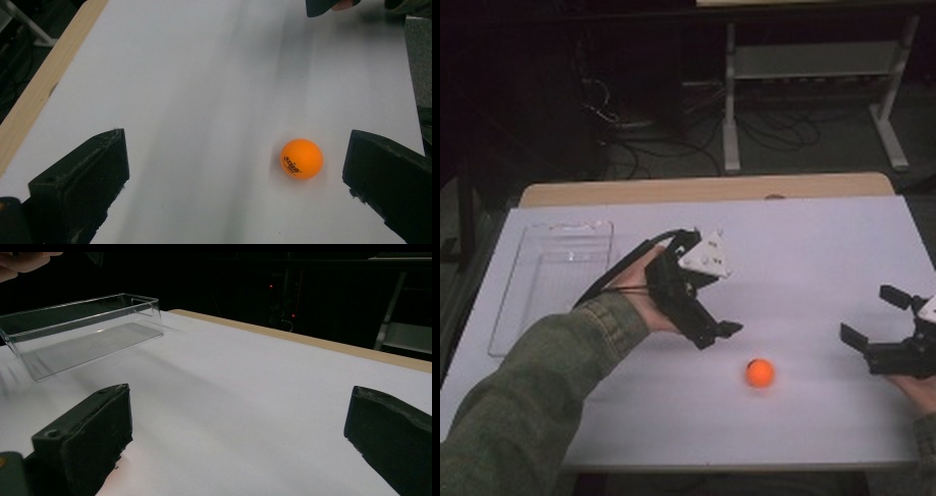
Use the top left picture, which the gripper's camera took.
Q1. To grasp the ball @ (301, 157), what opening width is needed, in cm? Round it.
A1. 4 cm.

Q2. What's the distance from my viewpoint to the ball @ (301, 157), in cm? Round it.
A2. 21 cm.

